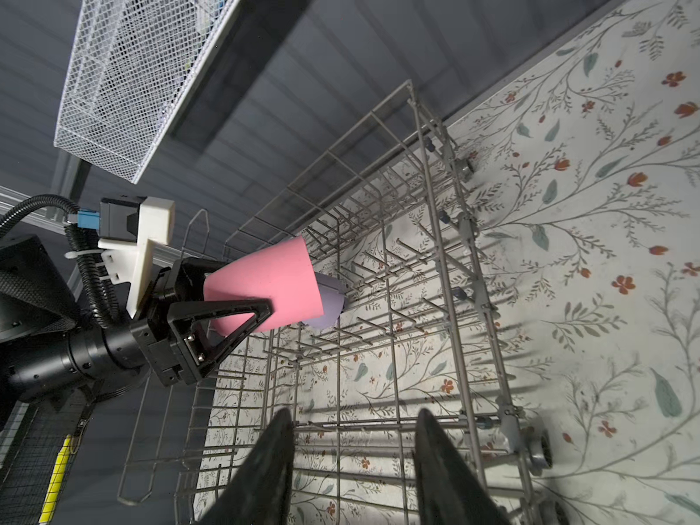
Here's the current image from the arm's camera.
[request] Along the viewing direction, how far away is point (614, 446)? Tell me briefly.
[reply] About 25.2 cm from the camera.
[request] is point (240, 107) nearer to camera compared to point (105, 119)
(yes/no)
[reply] no
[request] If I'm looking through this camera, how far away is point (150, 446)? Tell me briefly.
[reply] Approximately 75.8 cm.
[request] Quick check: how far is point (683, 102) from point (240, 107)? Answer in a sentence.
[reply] My estimate is 58.9 cm.
